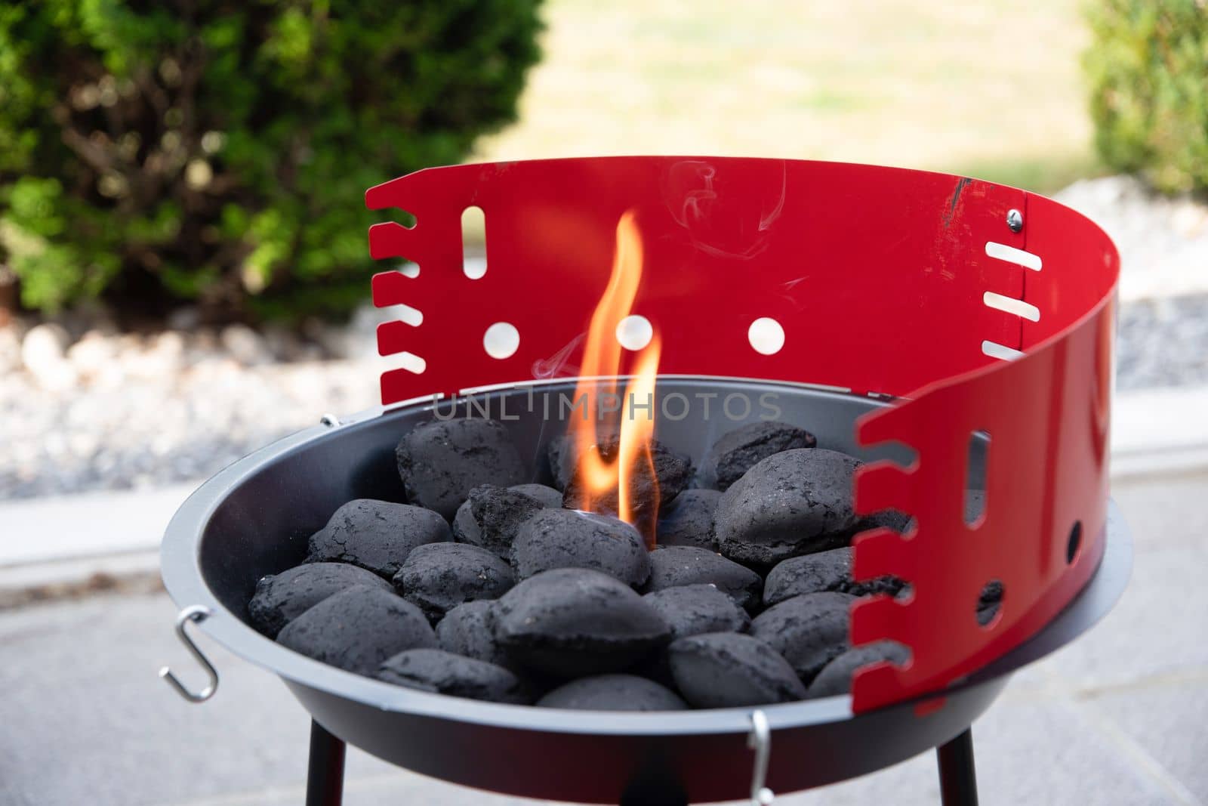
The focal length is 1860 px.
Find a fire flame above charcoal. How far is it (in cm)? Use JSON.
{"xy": [607, 384], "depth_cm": 77.1}
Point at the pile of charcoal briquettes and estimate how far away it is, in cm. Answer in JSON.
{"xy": [592, 576], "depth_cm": 59.8}
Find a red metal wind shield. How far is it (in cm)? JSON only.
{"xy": [837, 320], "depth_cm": 76.9}
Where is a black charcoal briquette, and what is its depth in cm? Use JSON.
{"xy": [577, 624], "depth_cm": 58.1}
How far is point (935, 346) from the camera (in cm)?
74.5
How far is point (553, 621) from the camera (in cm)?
58.1
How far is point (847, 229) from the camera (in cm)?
75.5
